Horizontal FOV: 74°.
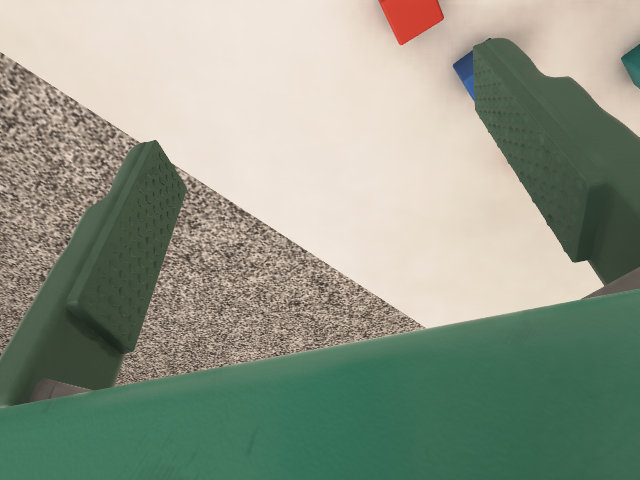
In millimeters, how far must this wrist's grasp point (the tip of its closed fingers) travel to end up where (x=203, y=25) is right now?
233

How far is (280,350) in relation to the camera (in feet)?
6.76

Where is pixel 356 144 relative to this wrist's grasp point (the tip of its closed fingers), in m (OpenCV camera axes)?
(0.036, -0.051, 0.253)

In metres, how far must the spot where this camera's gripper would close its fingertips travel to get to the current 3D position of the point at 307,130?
0.25

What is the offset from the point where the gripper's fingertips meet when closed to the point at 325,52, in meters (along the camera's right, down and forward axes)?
(0.006, -0.111, 0.195)

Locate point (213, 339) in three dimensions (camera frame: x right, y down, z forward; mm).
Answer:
(-500, 467, 1976)

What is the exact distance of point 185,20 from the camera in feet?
1.04

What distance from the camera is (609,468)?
0.115ft

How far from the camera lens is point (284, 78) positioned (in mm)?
349

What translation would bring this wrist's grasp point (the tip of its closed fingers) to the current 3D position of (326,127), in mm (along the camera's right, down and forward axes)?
(8, -63, 240)

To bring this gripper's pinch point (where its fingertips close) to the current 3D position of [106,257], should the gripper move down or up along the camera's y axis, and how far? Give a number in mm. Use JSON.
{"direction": "down", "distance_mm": 43}

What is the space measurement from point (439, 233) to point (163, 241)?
1.285 feet

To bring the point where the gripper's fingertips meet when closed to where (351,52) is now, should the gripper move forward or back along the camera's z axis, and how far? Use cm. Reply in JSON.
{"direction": "forward", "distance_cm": 19.5}

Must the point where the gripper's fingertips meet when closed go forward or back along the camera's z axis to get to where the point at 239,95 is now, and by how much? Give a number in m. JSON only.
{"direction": "forward", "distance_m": 0.216}

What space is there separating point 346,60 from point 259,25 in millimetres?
73

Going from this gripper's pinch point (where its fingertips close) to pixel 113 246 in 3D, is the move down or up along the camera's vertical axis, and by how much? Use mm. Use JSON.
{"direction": "down", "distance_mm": 40}

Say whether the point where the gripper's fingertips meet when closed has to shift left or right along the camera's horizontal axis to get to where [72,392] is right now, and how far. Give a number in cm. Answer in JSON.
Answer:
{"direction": "left", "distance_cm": 4.4}

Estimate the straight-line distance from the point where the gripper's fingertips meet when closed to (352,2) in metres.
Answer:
0.22

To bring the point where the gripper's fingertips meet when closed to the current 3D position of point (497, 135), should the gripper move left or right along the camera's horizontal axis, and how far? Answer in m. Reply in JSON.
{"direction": "right", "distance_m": 0.053}

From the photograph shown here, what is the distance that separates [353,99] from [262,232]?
1.18 meters
